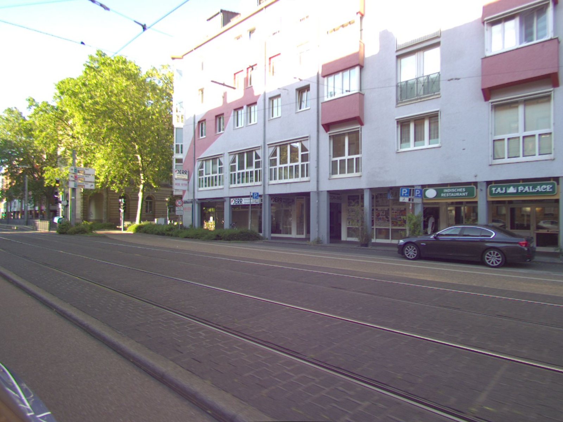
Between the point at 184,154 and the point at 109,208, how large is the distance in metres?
26.5

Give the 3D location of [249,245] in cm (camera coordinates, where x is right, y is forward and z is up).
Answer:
(-199, 2213, -214)

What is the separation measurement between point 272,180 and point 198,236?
6.66 meters

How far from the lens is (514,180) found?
45.7ft

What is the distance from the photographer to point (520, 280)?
9.02 meters

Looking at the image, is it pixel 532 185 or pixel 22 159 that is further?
pixel 22 159

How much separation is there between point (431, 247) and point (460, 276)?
407 cm

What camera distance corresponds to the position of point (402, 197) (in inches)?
650

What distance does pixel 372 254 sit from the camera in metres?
16.6

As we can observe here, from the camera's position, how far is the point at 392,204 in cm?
2067

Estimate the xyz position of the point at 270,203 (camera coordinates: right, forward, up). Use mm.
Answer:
(-756, 23975, 532)

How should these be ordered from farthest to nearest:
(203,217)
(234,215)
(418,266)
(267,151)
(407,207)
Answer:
1. (203,217)
2. (234,215)
3. (267,151)
4. (407,207)
5. (418,266)

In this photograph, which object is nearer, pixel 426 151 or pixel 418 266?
pixel 418 266

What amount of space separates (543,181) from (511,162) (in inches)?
115

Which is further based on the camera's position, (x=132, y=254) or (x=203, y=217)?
(x=203, y=217)

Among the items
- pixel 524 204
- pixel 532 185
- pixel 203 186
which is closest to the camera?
pixel 532 185

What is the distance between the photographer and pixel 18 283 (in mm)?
7563

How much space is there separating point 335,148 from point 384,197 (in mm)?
4282

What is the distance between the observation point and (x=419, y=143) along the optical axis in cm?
1676

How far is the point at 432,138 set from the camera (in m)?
16.5

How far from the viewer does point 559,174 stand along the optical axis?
12739 mm

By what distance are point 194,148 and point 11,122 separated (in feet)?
156

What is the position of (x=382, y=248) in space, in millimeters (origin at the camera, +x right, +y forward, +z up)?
(5461, 18713, -1947)
